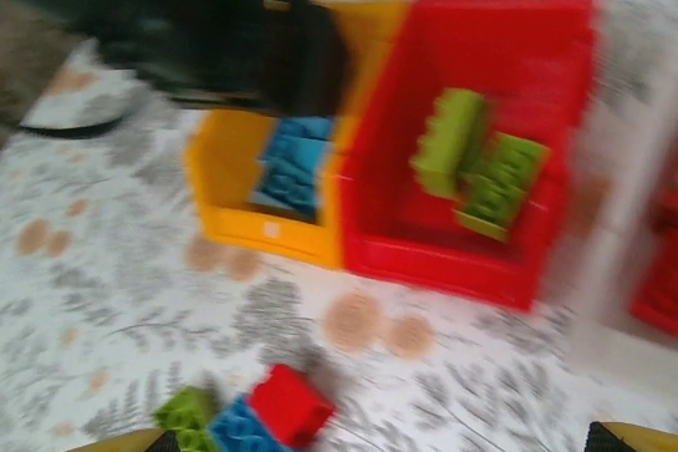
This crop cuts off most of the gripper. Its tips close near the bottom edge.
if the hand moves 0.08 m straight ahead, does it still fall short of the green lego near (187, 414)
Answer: yep
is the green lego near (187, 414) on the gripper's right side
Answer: nope
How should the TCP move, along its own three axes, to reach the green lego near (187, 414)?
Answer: left: 0.124 m, then down: 0.150 m, then forward: 0.176 m
